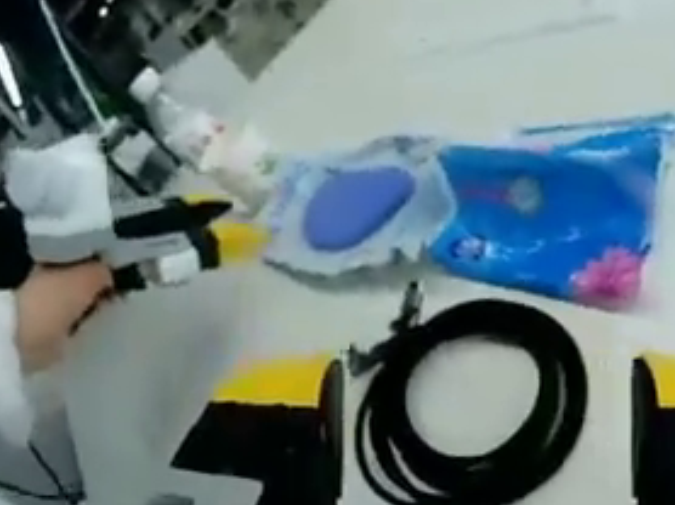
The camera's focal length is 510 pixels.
What distance is point 265,200 from the camera at (centimetres)? Return JSON. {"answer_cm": 46.8}
At what distance from the camera does point 329,314 appear (centimetres)? Return JSON. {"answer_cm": 34.3}
Would you say point 248,47 lies more than 200 cm from where the camera is? Return JSON. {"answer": true}
Report the depth value at point 149,270. Measure in centimetres. Return JSON. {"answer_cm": 36.2}
